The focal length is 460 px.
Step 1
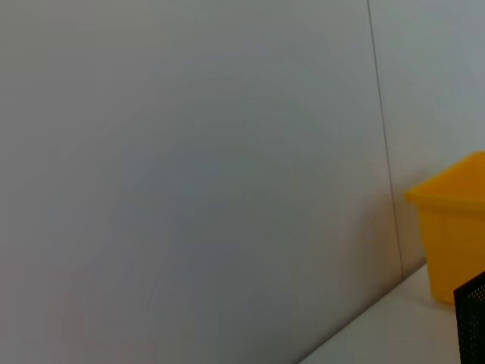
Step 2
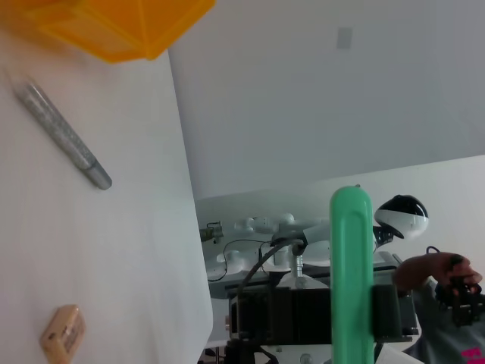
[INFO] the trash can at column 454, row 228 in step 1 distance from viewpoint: 0.418 meters
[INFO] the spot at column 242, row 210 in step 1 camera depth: 0.380 meters
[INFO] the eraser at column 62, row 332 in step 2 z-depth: 0.279 meters
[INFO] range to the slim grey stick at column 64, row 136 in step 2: 0.325 meters
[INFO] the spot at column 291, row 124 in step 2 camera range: 0.705 meters
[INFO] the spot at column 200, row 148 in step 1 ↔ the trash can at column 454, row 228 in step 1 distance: 0.243 meters
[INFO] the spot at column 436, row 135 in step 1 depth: 0.552 meters
